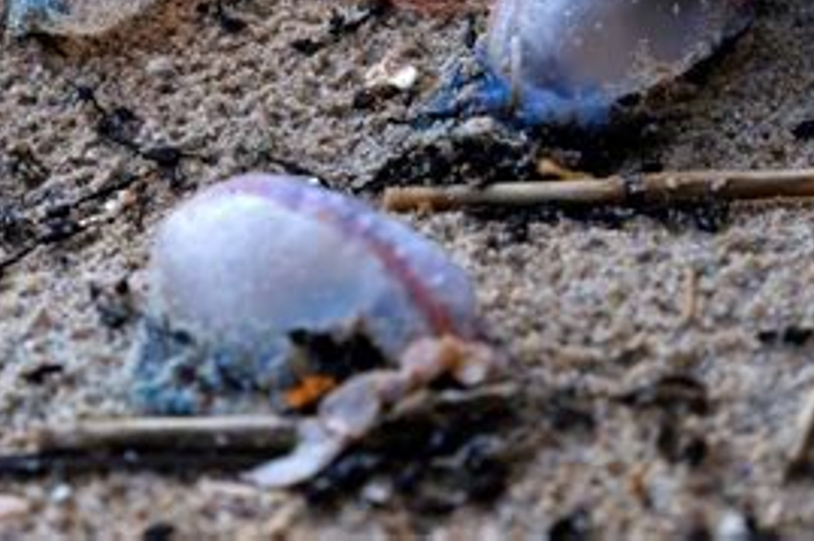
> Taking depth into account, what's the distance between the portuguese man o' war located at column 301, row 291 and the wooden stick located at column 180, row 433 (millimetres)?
33
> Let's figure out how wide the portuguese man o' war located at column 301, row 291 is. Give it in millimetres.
62
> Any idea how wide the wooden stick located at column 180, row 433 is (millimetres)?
5
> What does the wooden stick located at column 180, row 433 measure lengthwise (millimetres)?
45
